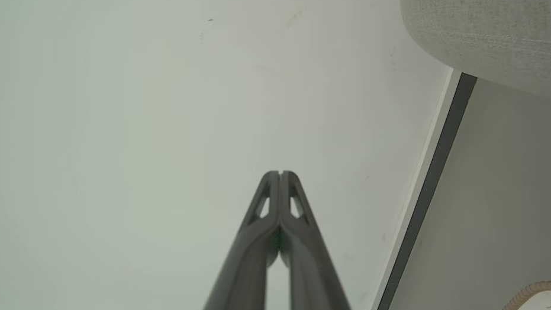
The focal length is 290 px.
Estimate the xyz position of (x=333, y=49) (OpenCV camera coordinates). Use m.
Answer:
(0.120, -0.221, 0.604)

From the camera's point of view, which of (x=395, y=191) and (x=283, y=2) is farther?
(x=395, y=191)

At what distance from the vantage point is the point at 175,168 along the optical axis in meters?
0.702

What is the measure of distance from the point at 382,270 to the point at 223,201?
554 mm

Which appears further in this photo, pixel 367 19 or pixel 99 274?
pixel 99 274

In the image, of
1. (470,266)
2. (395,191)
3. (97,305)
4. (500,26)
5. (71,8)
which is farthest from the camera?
(97,305)

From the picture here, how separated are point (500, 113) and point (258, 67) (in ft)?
1.681

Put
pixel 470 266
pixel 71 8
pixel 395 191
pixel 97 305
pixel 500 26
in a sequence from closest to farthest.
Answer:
pixel 500 26 → pixel 71 8 → pixel 470 266 → pixel 395 191 → pixel 97 305

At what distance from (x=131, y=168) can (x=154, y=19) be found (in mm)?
343

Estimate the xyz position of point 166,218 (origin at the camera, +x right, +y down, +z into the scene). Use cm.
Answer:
(-29.0, 16.8, 76.0)

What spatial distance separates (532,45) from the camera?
7.17 inches

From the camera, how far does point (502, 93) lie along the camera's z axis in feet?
1.876

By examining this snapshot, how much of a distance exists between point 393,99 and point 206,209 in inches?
21.10

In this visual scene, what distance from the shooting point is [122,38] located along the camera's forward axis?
572 mm

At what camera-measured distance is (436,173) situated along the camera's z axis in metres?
0.743

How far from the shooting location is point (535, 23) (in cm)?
17.1

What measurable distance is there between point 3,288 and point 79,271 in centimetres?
25.8

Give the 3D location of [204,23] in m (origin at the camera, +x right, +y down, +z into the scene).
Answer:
(-0.140, -0.258, 0.570)

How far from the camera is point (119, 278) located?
83.6 centimetres

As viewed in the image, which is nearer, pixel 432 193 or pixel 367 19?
pixel 367 19

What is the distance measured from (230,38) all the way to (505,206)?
644 millimetres

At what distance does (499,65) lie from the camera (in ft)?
0.762

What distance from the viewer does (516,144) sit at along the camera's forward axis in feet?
1.743
